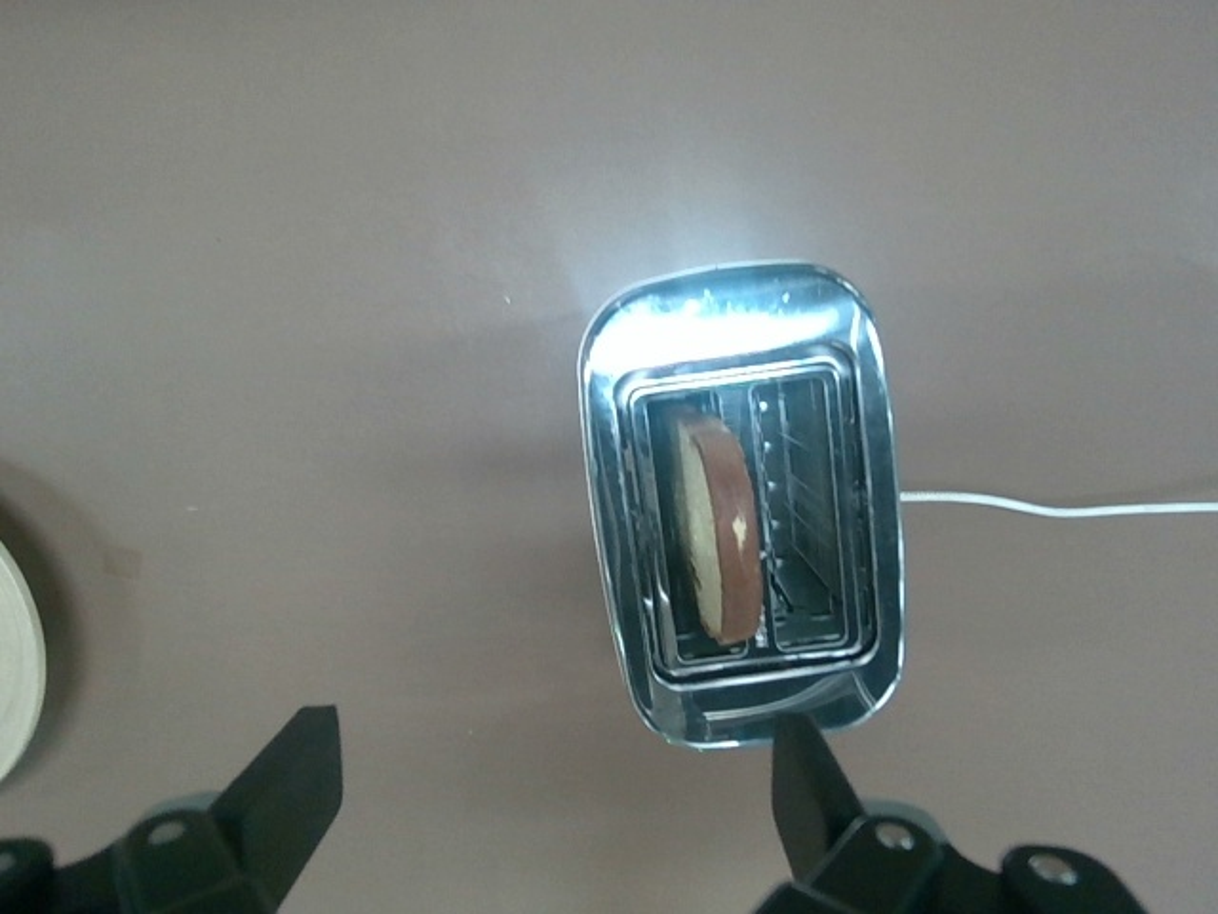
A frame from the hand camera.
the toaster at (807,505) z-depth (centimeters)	43.9
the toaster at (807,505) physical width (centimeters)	15.5
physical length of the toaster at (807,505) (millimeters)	246
